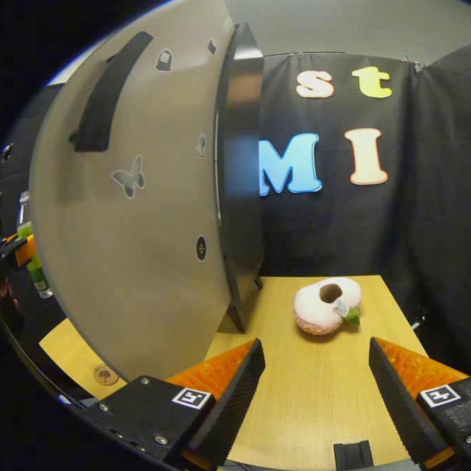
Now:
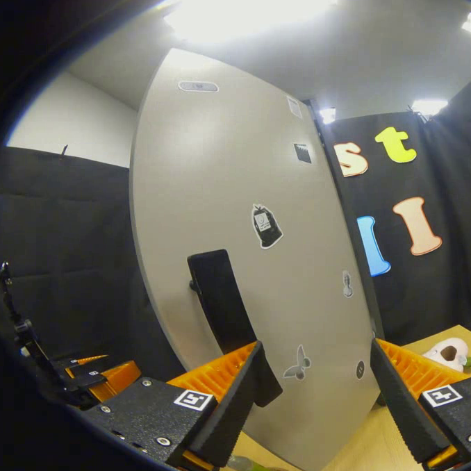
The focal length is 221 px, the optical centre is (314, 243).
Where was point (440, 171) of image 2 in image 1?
[413, 115]
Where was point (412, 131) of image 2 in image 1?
[396, 75]
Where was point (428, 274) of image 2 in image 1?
[363, 208]
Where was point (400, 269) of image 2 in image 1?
[332, 193]
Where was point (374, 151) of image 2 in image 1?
[346, 82]
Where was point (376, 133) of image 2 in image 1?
[355, 69]
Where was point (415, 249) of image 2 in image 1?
[355, 177]
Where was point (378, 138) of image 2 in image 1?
[355, 73]
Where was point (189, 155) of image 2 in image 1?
out of view
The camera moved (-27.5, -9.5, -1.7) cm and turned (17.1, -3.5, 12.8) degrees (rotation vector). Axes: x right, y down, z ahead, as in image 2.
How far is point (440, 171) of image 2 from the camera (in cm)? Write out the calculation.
In image 1: (413, 115)
Lens distortion: too large to triangulate
Depth by eye ~ 94.3 cm
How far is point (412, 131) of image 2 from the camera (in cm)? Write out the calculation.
In image 1: (396, 75)
Lens distortion: too large to triangulate
Depth by eye ~ 101.9 cm
